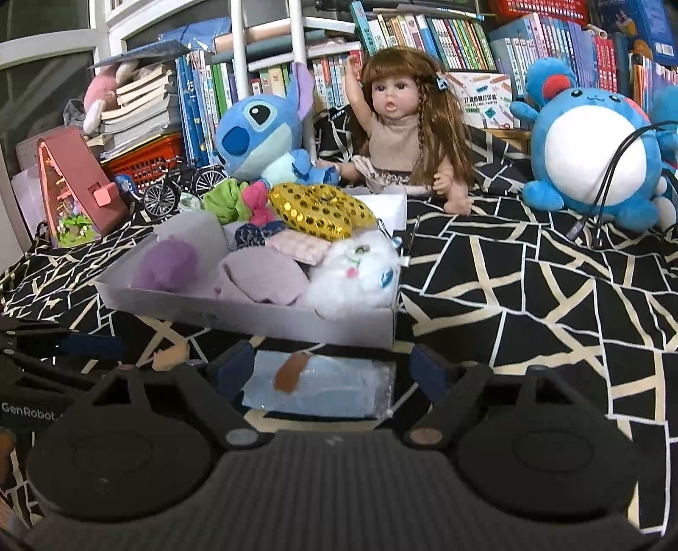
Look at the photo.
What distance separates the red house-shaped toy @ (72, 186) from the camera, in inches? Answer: From where the picture was taken, the red house-shaped toy @ (72, 186) is about 17.1 inches away.
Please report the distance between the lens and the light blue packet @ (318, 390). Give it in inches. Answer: The distance from the camera to the light blue packet @ (318, 390) is 6.5 inches.
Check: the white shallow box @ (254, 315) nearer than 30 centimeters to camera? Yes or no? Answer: yes
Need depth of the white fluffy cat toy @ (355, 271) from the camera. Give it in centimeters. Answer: From where the picture was taken, the white fluffy cat toy @ (355, 271) is about 20.7 centimeters away.
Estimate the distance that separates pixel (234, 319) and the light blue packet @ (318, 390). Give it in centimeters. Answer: The light blue packet @ (318, 390) lies at a distance from pixel (234, 319) of about 9.1 centimeters.
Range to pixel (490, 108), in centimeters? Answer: In this image, the depth of pixel (490, 108) is roughly 43.0 centimeters.
